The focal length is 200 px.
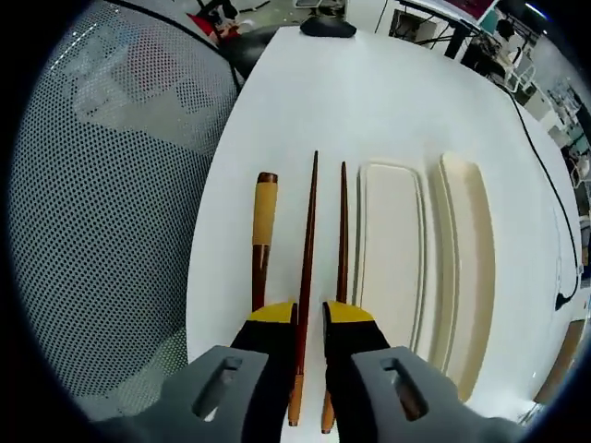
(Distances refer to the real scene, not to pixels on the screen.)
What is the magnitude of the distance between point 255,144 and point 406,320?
19.2cm

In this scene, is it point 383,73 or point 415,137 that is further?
point 383,73

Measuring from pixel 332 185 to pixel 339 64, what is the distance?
19.0cm

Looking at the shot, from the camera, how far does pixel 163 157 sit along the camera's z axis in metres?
0.129

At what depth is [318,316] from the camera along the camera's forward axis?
0.121 meters

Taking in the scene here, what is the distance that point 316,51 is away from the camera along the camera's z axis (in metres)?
0.215

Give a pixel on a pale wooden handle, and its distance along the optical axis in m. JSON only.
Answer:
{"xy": [263, 217], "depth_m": 0.137}

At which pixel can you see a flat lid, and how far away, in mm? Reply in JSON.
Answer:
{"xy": [392, 249], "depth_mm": 133}

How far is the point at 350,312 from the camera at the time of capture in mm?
93

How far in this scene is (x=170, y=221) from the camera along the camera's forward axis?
14.2cm

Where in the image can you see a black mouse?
(328, 28)

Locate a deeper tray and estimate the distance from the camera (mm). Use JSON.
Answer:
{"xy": [466, 258], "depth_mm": 123}

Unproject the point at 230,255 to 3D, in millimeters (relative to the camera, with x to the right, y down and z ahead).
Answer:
(-56, 29, 134)

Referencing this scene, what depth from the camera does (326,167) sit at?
6.03 inches

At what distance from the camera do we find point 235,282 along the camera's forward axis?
0.421 ft

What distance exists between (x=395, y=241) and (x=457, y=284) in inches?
2.49

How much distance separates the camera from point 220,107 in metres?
0.176

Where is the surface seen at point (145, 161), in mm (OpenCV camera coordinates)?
(-129, -43, 113)

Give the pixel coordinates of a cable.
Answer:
(540, 160)

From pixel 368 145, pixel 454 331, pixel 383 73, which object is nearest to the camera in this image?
pixel 454 331

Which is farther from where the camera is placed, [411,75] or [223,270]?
[411,75]

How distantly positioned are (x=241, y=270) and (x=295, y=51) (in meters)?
0.301
